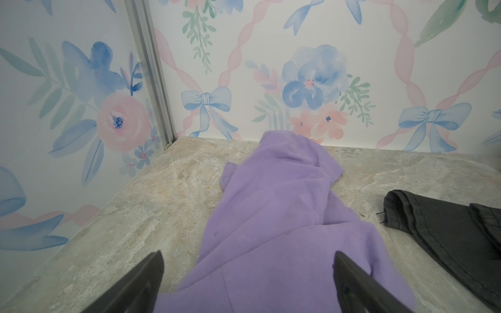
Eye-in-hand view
Is the gripper more to the left than the cloth at (280, 224) is? True or false? Answer: true
Give the along-axis distance from the fingertip plane to the cloth at (280, 224). I need it in cm. Reply in plain English. Answer: 8.2 centimeters forward.
